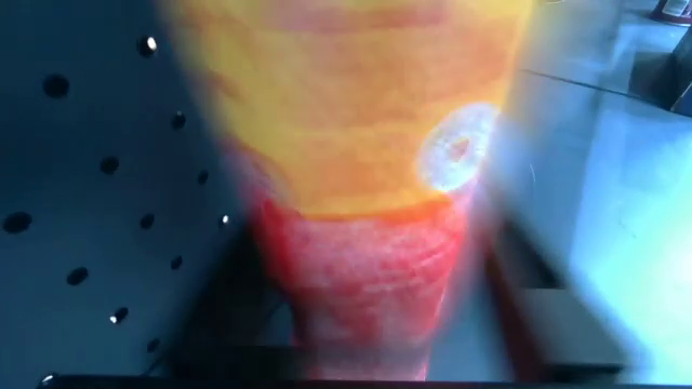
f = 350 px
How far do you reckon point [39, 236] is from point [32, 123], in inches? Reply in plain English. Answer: The direct distance between point [39, 236] and point [32, 123] works out to 1.2 inches.
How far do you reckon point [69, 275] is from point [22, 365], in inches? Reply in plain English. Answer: The direct distance between point [69, 275] and point [22, 365] works out to 1.1 inches.
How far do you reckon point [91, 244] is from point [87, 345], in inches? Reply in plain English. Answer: The direct distance between point [91, 244] and point [87, 345] works out to 1.4 inches.
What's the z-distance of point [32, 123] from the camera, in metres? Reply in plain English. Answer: The estimated depth of point [32, 123] from the camera is 0.084 metres.
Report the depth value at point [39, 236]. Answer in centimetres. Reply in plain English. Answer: The camera sees point [39, 236] at a depth of 9.4 centimetres.
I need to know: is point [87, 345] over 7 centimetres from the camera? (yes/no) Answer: yes
